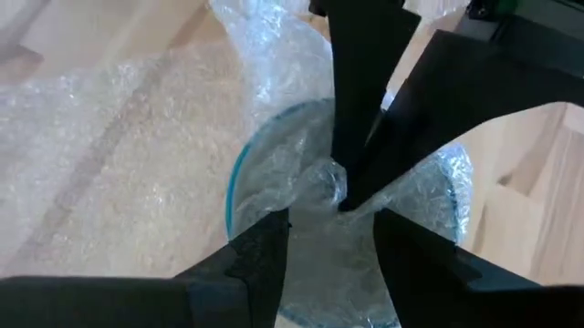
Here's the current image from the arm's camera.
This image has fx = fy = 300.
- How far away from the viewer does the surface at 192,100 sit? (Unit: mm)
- Approx. 204 mm
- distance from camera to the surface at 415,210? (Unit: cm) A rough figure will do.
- Approx. 11 cm
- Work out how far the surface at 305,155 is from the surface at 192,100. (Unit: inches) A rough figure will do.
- Approx. 5 in
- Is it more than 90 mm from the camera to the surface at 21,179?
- Yes
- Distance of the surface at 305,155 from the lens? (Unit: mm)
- Approx. 118 mm
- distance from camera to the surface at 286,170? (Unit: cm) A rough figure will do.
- Approx. 12 cm
